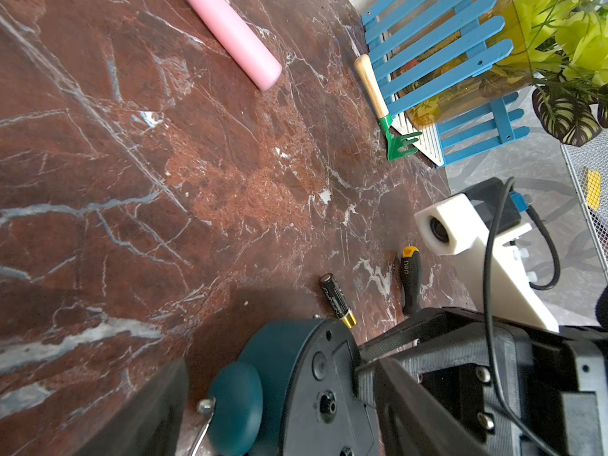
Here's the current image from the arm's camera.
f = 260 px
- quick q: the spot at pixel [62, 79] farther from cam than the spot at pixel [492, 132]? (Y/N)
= N.
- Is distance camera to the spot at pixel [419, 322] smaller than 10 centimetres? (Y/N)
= N.
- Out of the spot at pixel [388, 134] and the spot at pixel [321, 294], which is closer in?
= spot at pixel [321, 294]
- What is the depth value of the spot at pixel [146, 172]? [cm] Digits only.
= 14.2
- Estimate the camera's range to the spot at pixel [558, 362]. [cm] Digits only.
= 13.8
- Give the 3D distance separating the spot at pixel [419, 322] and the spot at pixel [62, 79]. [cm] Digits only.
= 25.1
